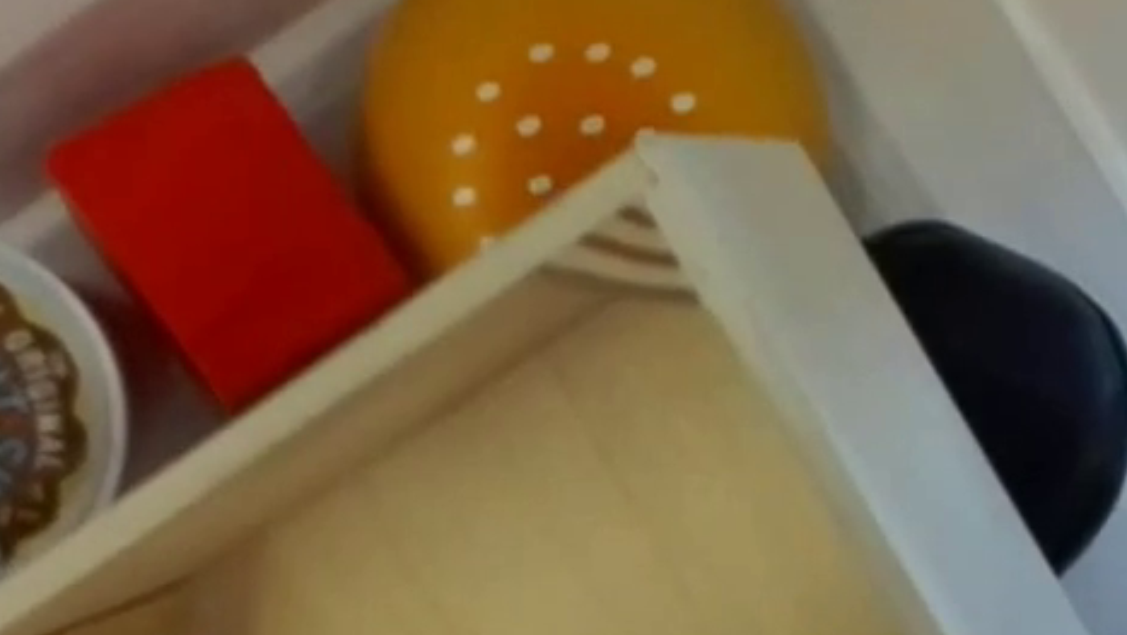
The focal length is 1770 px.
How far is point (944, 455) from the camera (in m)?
0.217
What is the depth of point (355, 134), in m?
0.257
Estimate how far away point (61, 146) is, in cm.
22.9
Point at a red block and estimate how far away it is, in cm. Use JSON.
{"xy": [235, 240], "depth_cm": 23.3}
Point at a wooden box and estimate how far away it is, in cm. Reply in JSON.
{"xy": [621, 481], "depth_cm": 24.2}
